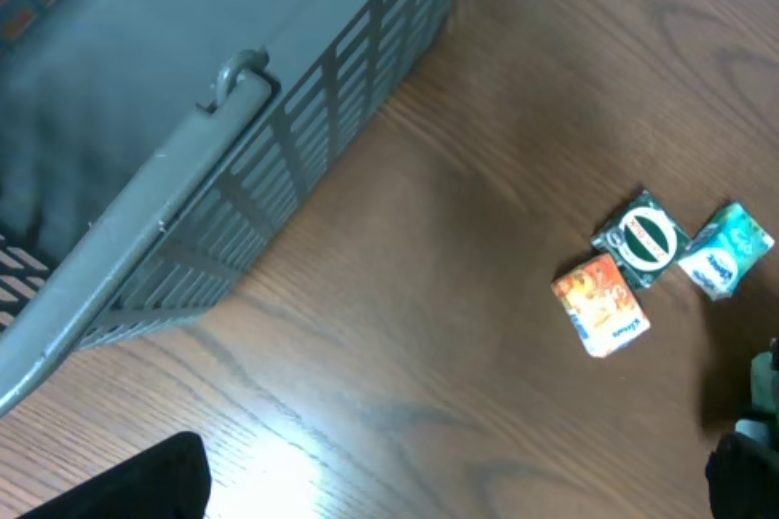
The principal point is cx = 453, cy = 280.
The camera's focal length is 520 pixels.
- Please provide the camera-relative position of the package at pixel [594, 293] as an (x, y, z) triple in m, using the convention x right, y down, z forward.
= (0.116, 0.011, 0.429)
